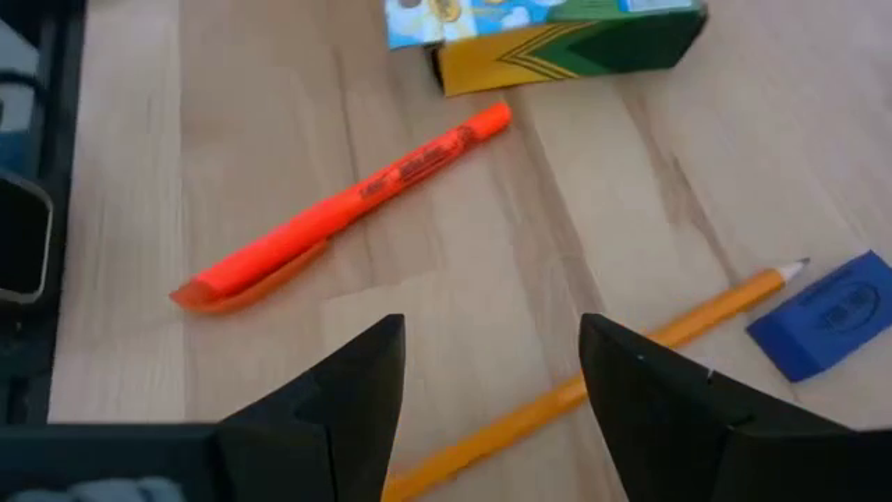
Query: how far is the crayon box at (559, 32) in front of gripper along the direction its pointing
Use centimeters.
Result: That'd be 8.7 cm.
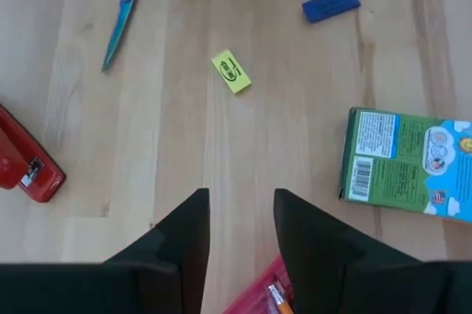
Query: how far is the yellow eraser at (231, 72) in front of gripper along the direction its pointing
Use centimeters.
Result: That'd be 19.4 cm.
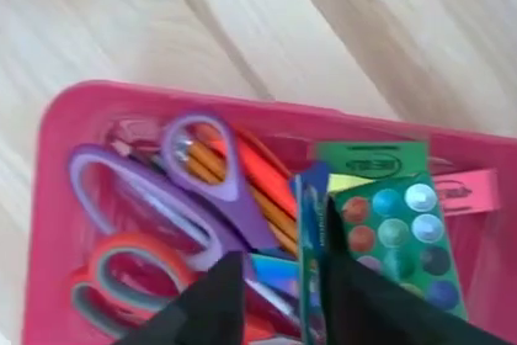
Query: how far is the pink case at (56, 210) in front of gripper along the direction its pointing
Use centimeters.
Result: That'd be 6.9 cm.
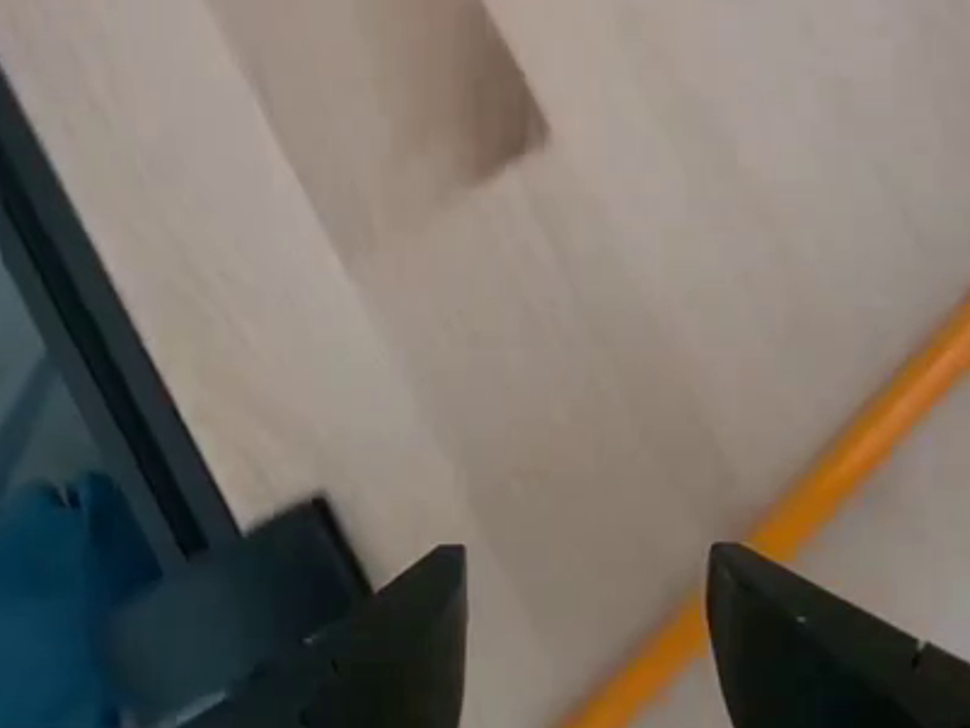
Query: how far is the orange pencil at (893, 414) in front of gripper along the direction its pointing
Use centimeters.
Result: That'd be 3.5 cm.
